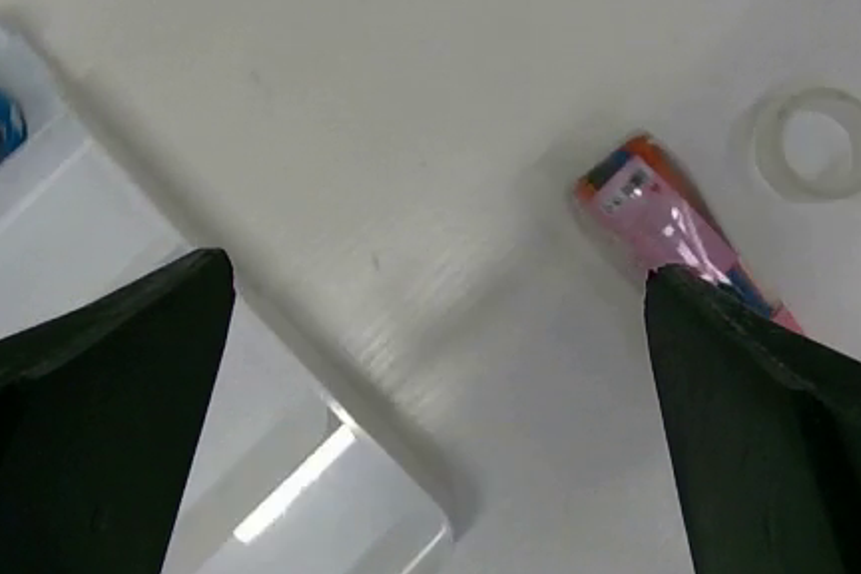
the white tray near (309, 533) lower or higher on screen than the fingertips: lower
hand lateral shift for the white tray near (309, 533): 62 millimeters to the left
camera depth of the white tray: 340 millimeters
